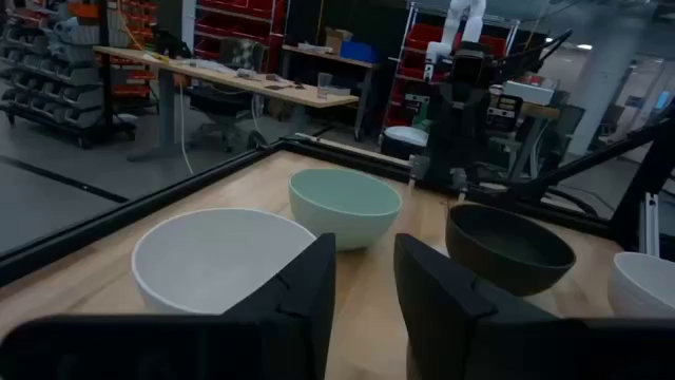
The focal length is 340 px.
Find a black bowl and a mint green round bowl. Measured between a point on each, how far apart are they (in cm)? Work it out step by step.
Black bowl: pixel (525, 249), depth ≈ 46.1 cm
Mint green round bowl: pixel (333, 212), depth ≈ 38.4 cm
Difference across the image ≈ 26.5 cm
Depth difference = 46.1 - 38.4 = 7.7 cm
Straight-line distance = √(difference across the image² + depth difference²) = √(26.5² + 7.7²) = 27.6 cm
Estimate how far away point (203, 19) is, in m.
4.351
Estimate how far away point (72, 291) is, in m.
0.298
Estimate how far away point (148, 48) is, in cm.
300.2
